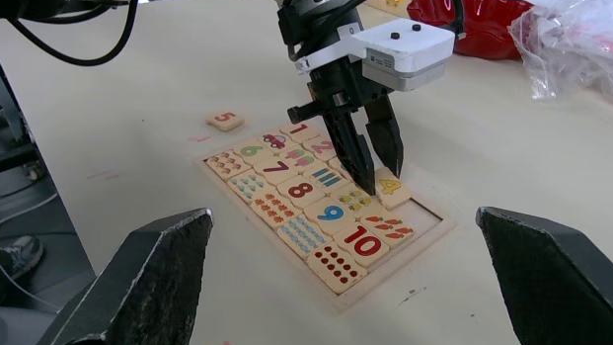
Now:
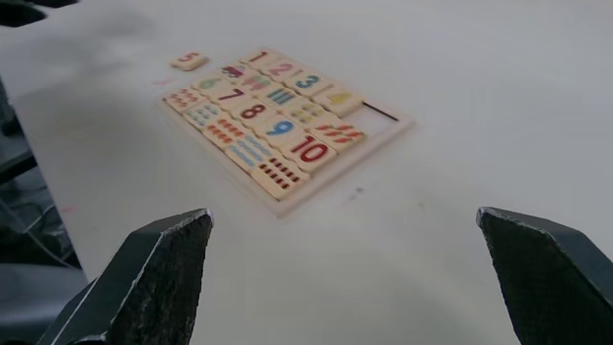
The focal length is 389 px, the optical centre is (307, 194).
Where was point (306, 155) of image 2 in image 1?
[360, 247]
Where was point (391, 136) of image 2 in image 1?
[438, 237]
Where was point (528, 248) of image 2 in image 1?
on the gripper
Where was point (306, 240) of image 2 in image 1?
[369, 342]
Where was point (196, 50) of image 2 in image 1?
[233, 111]
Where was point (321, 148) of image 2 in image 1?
[374, 242]
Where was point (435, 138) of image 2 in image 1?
[479, 245]
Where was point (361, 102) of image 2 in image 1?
[408, 196]
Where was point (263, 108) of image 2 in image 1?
[310, 187]
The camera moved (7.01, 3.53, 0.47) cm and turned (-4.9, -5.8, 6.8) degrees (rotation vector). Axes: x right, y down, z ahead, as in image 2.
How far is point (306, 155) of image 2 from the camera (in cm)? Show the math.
In image 1: (360, 247)
Lens distortion: small
With the camera's turn undone = (360, 247) rotated by (4.9, 5.8, -6.8) degrees = (404, 205)
Parallax in x = 404 - 306 = 98 px
Pixels from centre = 404 - 307 = 97 px
Depth = (focal length · move right - pixels from centre · move ahead) / parallax = (389 · 7.01 - 97 · 0.47) / 98 = (2726.89 - 45.59) / 98 = 2681.3 / 98 = 27.4 cm
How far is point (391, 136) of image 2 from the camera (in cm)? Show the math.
In image 1: (438, 237)
Lens distortion: small
With the camera's turn undone = (438, 237) rotated by (4.9, 5.8, -6.8) degrees = (485, 186)
Parallax in x = 485 - 391 = 94 px
Pixels from centre = 485 - 307 = 178 px
Depth = (focal length · move right - pixels from centre · move ahead) / parallax = (389 · 7.01 - 178 · 0.47) / 94 = (2726.89 - 83.66) / 94 = 2643.23 / 94 = 28.1 cm
